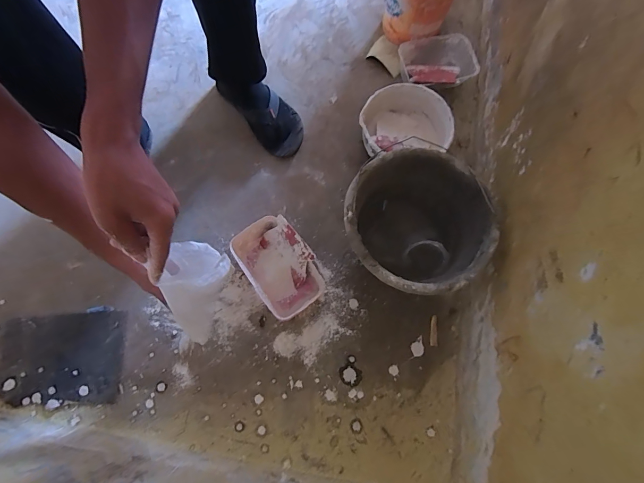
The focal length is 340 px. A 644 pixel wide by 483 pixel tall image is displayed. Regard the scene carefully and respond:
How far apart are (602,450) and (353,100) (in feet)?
2.43

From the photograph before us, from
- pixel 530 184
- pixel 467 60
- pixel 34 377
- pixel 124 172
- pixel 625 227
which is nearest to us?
pixel 124 172

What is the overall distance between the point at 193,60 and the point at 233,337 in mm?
676

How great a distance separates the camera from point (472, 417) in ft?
1.92

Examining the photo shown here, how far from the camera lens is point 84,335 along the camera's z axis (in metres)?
0.64

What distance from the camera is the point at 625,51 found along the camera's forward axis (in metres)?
0.38

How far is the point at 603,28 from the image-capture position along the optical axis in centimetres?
42.3

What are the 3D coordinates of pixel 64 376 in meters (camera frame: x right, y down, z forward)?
(-0.484, 0.254, 0.620)

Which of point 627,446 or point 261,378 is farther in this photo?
point 261,378

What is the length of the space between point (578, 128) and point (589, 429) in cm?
35.7

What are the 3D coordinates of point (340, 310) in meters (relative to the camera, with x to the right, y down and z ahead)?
(0.037, 0.137, 0.676)

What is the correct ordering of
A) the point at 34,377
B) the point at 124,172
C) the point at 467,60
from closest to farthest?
the point at 124,172, the point at 34,377, the point at 467,60

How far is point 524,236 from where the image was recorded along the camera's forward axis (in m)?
0.53

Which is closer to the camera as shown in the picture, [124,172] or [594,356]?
[124,172]

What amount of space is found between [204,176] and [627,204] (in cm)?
69.9

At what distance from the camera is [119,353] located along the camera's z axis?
63.8 cm

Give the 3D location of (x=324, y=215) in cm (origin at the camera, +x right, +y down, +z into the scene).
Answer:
(0.4, -5.7, 72.9)

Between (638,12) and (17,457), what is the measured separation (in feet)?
3.17

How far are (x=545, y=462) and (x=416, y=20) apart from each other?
2.760 ft

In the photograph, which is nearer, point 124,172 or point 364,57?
point 124,172

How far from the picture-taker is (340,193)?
744mm

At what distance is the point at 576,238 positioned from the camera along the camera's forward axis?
0.42 m

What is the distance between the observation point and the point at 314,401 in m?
0.63
